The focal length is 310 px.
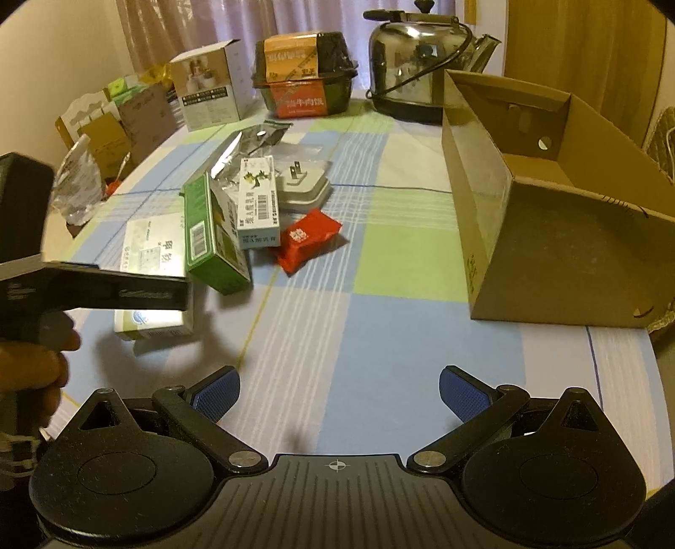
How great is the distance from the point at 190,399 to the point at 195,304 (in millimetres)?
213

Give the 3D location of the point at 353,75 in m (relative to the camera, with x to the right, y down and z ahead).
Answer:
(0.031, -0.408, 0.489)

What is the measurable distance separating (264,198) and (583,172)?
1.421 feet

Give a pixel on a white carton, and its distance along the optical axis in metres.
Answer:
[210, 93], 0.532 metres

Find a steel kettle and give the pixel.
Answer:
[417,71]

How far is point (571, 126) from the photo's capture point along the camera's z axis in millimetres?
331

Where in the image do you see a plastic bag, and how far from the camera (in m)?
[78, 190], 0.875 m

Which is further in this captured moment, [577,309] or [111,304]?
[577,309]

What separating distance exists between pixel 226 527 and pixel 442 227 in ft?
1.079

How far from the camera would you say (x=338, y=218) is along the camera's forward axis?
1.124ft

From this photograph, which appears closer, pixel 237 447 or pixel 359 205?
pixel 237 447

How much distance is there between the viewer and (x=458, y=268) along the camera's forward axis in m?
0.281

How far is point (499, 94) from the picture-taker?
1.143 feet

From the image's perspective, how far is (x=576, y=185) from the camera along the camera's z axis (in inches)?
13.77

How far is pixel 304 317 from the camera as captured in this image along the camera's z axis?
0.261 meters

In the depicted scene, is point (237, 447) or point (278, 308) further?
point (278, 308)

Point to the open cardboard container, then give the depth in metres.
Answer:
(548, 236), 0.164 metres

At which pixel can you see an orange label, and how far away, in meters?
(304, 76), 0.467 meters

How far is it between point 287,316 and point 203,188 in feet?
0.488

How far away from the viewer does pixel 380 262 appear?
295 mm

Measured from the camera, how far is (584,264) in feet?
0.560

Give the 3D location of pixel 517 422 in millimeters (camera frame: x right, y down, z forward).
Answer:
(51, 37, 74)
